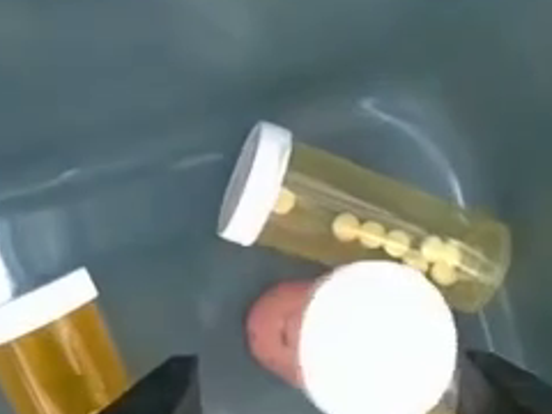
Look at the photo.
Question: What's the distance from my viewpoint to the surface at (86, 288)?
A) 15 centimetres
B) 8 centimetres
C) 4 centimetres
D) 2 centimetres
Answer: A) 15 centimetres

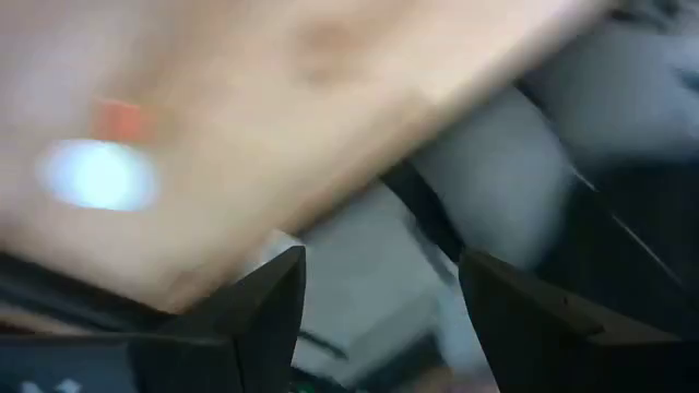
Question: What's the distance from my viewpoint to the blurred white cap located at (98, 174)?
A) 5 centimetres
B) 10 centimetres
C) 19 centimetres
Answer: C) 19 centimetres

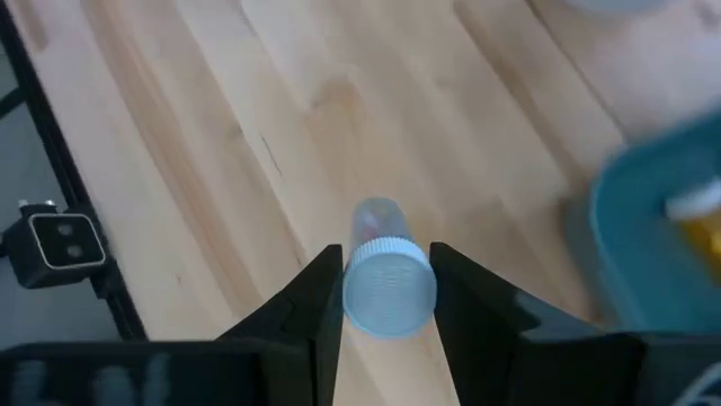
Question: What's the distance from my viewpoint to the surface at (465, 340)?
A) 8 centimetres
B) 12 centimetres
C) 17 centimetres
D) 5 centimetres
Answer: A) 8 centimetres

